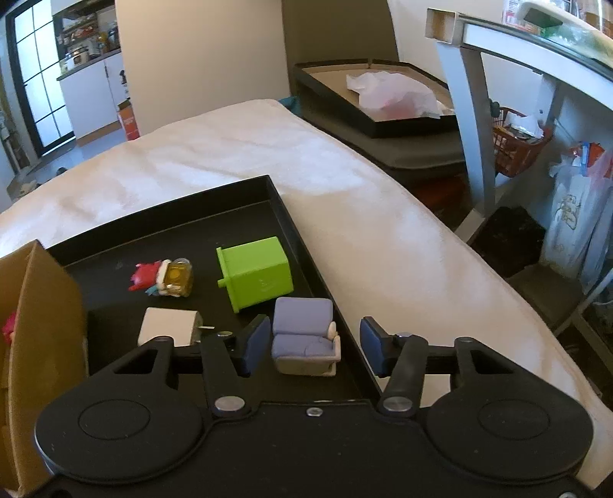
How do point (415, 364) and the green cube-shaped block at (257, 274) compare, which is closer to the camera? Point (415, 364)
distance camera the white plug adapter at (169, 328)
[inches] 7.2 inches
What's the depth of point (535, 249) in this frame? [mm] 487 millimeters
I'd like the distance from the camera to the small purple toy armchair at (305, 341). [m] 0.161 meters
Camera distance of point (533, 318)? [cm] 18.9 centimeters
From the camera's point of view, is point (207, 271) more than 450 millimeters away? Nope
